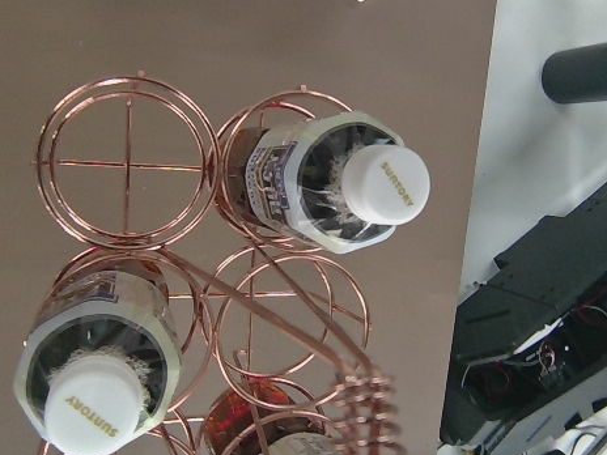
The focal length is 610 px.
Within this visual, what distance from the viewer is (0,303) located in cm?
50.7

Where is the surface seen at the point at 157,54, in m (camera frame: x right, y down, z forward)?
(-0.126, -0.150, 0.525)

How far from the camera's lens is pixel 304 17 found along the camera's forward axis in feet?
1.854

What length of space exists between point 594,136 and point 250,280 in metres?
0.548

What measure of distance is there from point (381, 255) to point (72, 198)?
298 millimetres

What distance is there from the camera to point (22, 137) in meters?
0.498

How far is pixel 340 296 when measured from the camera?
0.612 metres

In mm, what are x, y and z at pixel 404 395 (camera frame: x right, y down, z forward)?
(108, 179, 650)

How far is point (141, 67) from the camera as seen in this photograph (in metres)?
0.523

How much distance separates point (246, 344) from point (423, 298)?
193 mm

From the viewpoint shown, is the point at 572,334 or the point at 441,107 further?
the point at 572,334

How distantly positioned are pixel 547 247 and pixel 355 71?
0.347 meters

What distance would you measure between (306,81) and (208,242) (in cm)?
17.7

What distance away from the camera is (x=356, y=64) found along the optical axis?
0.588 meters

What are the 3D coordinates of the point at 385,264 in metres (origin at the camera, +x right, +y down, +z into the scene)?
(0.084, 0.038, 0.623)

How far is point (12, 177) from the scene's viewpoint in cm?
49.9

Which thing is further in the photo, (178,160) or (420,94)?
(420,94)

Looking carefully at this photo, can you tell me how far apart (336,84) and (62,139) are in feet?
0.831

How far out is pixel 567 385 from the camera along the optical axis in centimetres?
64.0

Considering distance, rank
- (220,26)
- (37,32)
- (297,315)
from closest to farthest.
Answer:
1. (37,32)
2. (220,26)
3. (297,315)

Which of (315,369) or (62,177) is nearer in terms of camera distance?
(62,177)

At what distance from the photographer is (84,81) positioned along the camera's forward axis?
50.8 centimetres

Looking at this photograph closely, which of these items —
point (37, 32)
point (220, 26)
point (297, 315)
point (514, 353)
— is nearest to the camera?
point (37, 32)
